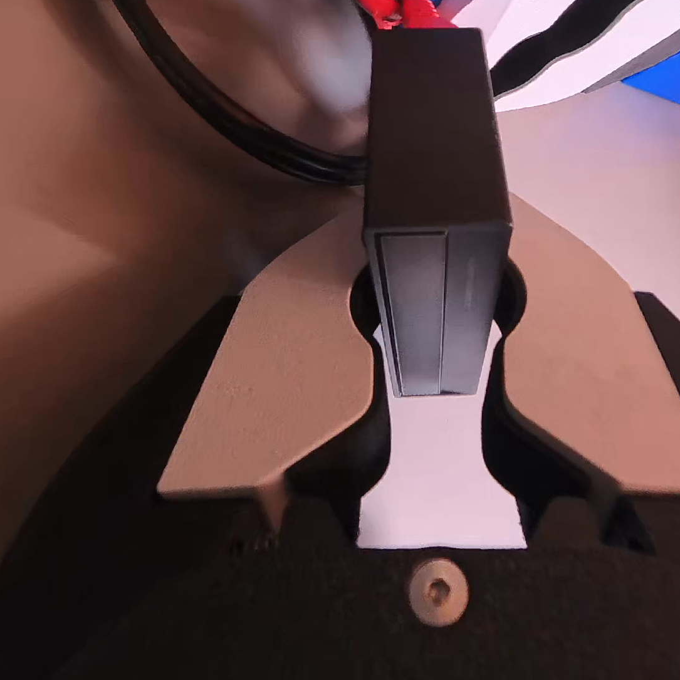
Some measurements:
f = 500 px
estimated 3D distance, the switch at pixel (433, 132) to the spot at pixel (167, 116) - 0.085 m.
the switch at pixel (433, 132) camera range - 0.082 m.
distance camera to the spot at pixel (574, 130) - 0.258 m.
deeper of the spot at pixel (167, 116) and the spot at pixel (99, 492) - The spot at pixel (167, 116).
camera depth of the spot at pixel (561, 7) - 0.115 m.
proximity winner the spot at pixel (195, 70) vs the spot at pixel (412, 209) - The spot at pixel (412, 209).
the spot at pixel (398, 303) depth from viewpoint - 0.096 m.
